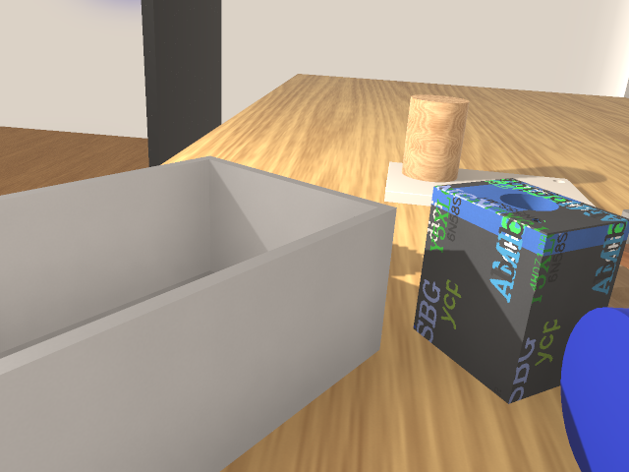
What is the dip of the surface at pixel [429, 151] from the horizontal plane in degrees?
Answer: 90
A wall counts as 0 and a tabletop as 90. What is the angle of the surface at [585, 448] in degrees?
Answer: 0
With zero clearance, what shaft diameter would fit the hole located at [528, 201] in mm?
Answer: 23
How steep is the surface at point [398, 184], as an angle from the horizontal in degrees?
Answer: 0
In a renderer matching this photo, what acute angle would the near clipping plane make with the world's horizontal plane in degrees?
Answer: 69
